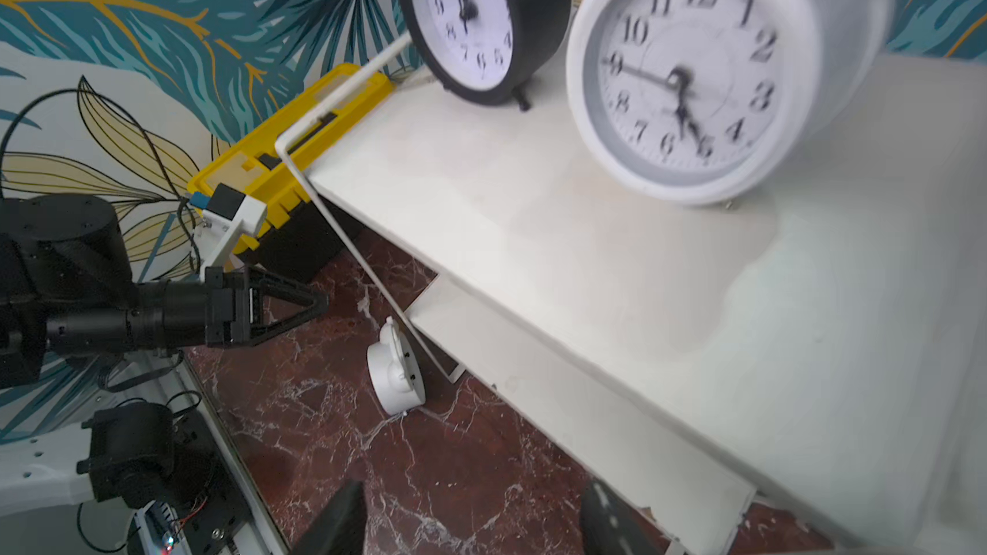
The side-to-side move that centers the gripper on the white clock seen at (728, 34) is 7 cm to the right.
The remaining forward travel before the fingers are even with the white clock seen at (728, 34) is 7 cm.
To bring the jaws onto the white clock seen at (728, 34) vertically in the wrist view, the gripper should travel 10 cm up.
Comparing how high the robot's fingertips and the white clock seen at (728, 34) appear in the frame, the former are lower.
